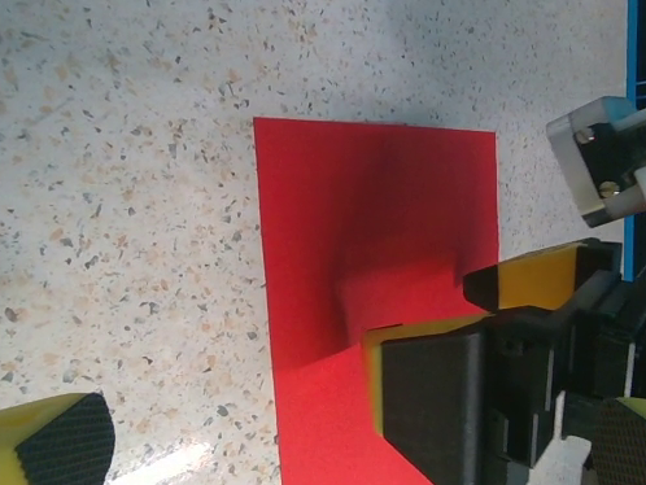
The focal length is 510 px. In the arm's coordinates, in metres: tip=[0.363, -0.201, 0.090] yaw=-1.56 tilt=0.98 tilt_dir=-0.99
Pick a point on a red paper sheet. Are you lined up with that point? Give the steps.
Red paper sheet: pixel (379, 213)
Going straight down, the gripper lands at: (135, 352)
Offset right in the picture ≈ 0.115 m
Offset up in the picture ≈ 0.043 m
Picture right, in the arm's axes = (cos(yaw), sin(yaw)) = (cos(-1.56), sin(-1.56)) = (0.011, -1.000)
Picture up, in the arm's axes = (-sin(yaw), cos(yaw)) = (1.000, 0.011)
Move = offset right × picture right + offset up × picture up = 0.115 × (0.011, -1.000) + 0.043 × (1.000, 0.011) = (0.044, -0.115) m
New position = tip + move = (0.363, -0.201) + (0.044, -0.115) = (0.407, -0.316) m
Distance to move = √(0.044² + (-0.115)²) = 0.123 m
Lined up (within 0.02 m)? 0.123 ≥ 0.02, so no
